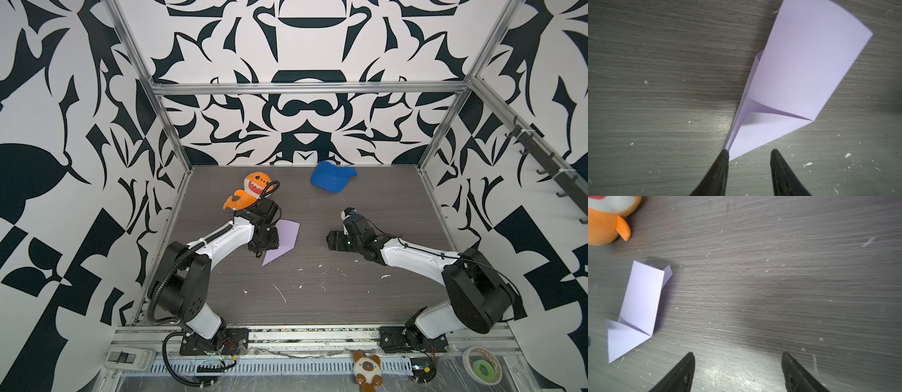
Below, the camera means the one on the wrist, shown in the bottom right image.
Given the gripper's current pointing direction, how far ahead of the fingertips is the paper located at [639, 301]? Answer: Approx. 108 millimeters.
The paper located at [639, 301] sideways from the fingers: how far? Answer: About 171 millimeters to the left.
